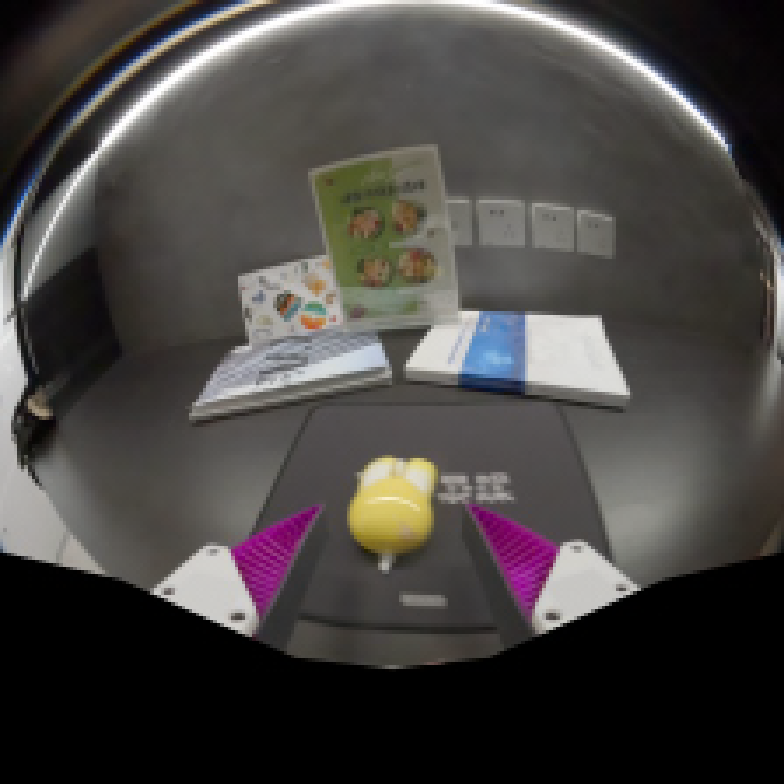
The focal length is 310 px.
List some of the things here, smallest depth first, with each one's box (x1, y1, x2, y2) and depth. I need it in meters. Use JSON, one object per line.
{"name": "yellow toy", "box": [346, 458, 438, 574], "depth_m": 0.191}
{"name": "black mat", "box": [256, 399, 609, 630], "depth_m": 0.265}
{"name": "striped book", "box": [406, 312, 630, 406], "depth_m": 0.372}
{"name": "white wall socket", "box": [578, 210, 616, 259], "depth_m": 0.433}
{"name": "green menu sign", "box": [312, 147, 458, 329], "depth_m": 0.435}
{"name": "striped book", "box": [189, 332, 392, 420], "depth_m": 0.437}
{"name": "white wall socket", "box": [532, 203, 574, 252], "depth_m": 0.450}
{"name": "white wall socket", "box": [476, 200, 525, 248], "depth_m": 0.467}
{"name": "white wall socket", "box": [448, 200, 472, 245], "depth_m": 0.469}
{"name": "white patterned card", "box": [238, 256, 343, 346], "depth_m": 0.565}

